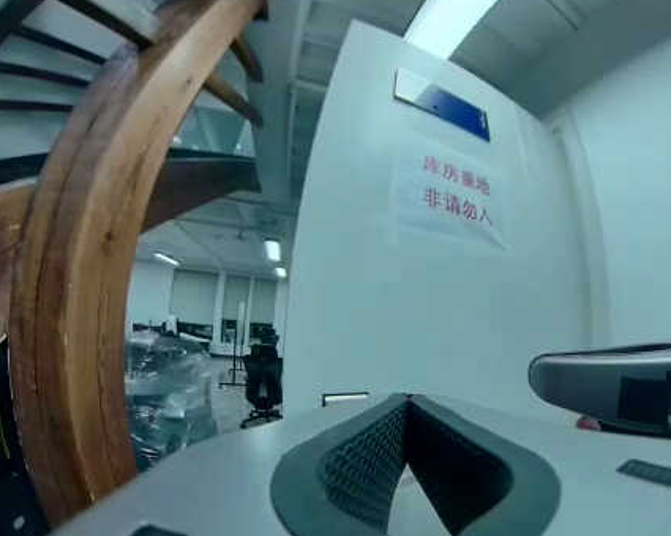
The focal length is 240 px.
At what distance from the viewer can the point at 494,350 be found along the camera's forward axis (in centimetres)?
38.8

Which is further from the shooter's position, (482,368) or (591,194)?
(591,194)

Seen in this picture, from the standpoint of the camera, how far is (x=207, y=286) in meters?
3.883

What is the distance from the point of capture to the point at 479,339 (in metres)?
0.386

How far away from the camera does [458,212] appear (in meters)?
0.425

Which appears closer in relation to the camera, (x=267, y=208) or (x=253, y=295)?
(x=267, y=208)

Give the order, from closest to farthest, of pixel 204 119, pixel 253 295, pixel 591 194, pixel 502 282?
1. pixel 502 282
2. pixel 591 194
3. pixel 204 119
4. pixel 253 295

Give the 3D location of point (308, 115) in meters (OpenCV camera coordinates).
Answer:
(-0.230, -1.054, 1.563)

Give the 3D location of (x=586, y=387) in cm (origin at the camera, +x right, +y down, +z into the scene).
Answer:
(9.6, 4.9, 5.4)

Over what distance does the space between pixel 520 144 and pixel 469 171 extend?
29.2 centimetres

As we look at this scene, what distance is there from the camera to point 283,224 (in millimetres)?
3077

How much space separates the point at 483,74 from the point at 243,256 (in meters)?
3.603

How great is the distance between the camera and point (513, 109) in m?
0.554

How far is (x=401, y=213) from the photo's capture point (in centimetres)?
39.9

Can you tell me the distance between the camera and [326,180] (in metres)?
0.383

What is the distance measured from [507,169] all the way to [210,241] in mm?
3812

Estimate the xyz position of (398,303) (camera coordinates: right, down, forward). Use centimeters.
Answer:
(10.0, 5.7, 37.0)

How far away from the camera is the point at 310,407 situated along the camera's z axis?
32.1 centimetres

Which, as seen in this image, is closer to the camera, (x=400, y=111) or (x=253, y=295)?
(x=400, y=111)

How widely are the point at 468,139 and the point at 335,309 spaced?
19.50 inches

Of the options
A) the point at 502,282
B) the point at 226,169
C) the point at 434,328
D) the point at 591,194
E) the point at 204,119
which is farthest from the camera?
the point at 204,119

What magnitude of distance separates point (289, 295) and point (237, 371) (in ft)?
15.249

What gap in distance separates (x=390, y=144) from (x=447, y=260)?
0.249 metres
